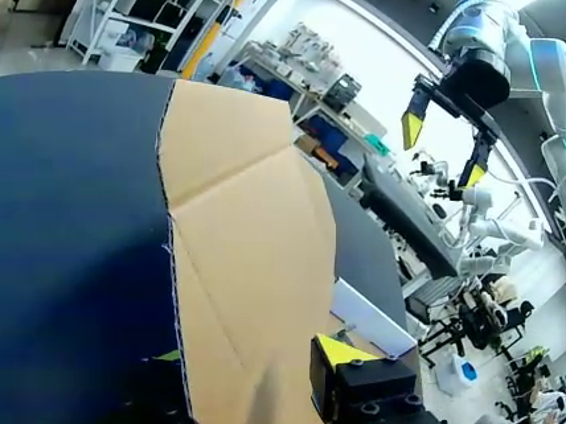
**is point [50, 209] nearer to camera compared to point [333, 358]
Return a boolean.**
false

**Determine whether point [347, 94] or point [58, 208] is closer to the camera.**
point [58, 208]

**Which is nearer in depth, point [472, 175] or point [122, 303]?**
point [122, 303]

**Checking: how far is point [315, 108] from my camera right now? Give it in cm. Roughly is fine.**
425

**Length of the straight line joining point [50, 209] and point [347, 94]? Give it in cm. Roughly is fine.**
445

**Estimate, in the real 3D scene, the distance from point [333, 358] to point [122, 303]. Give it in cm. Roughly is fine.**
14

**How much distance lies between point [472, 175] and point [315, 108], point to point? Give it in cm. Roughly is fine.**
430

